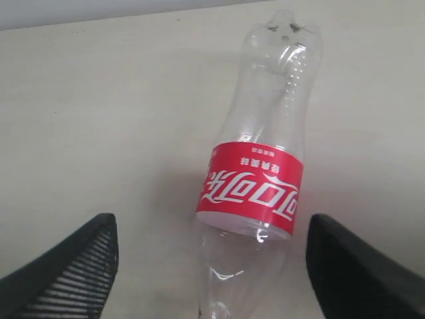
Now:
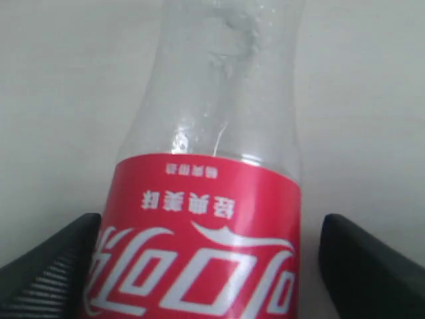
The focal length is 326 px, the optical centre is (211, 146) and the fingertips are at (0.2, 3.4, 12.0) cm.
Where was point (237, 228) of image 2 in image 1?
[279, 177]
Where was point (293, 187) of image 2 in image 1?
[300, 165]
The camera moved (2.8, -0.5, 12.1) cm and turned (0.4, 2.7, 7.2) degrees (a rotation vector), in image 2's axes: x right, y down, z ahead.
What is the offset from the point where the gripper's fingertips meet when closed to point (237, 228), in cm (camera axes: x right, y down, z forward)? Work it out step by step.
Same point in image 1: (279, 177)
Lens distortion: small
Without the rotation = (279, 177) rotated by (-0.4, -2.7, -7.2) degrees = (267, 171)
Shift in y = 171 − 228 = -57 px
Pixels from centre = 171 − 146 = 25 px
Depth = (focal length × move down − pixels from centre × move ahead) / shift = (326 × (-0.5) − 25 × 12.1) / (-57) = (-163 − 302.5) / (-57) = -465.5 / (-57) = 8.2 cm
Right of the camera = (x − centre x) × depth / focal length = (237 − 211) × 8.2 / 326 = 0.7 cm
Down from the camera = (y − centre y) × depth / focal length = (228 − 146) × 8.2 / 326 = 2.1 cm
Offset = (right, down, depth) − fingertips = (0.7, 2.1, 8.2) − (0.2, 3.4, 12.0) = (0.5, -1.3, -3.8) cm
Between the fingers? no
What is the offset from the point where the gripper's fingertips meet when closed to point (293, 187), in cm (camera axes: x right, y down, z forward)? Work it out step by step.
Same point in image 1: (300, 165)
Lens distortion: small
Without the rotation = (300, 165) rotated by (-0.4, -2.7, -7.2) degrees = (286, 157)
Shift in y = 157 − 187 = -30 px
Pixels from centre = 157 − 146 = 11 px
Depth = (focal length × move down − pixels from centre × move ahead) / shift = (326 × (-0.5) − 11 × 12.1) / (-30) = (-163 − 133.1) / (-30) = -296.1 / (-30) = 9.9 cm
Right of the camera = (x − centre x) × depth / focal length = (293 − 211) × 9.9 / 326 = 2.5 cm
Down from the camera = (y − centre y) × depth / focal length = (187 − 146) × 9.9 / 326 = 1.2 cm
Offset = (right, down, depth) − fingertips = (2.5, 1.2, 9.9) − (0.2, 3.4, 12.0) = (2.3, -2.2, -2.1) cm
Between the fingers? no
